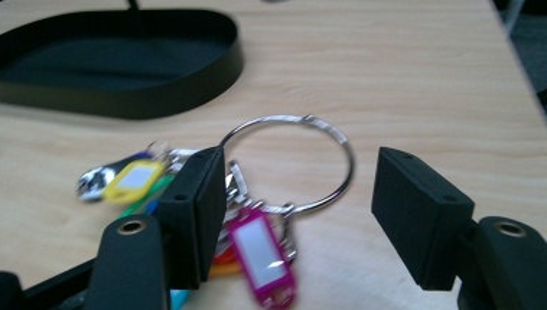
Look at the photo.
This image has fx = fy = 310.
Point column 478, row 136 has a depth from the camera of 0.198 meters.
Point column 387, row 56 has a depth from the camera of 0.283 meters.
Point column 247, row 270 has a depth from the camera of 0.142 meters.
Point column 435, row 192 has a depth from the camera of 0.075 meters.
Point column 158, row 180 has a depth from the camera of 0.177 meters.
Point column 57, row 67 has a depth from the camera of 0.352 meters.
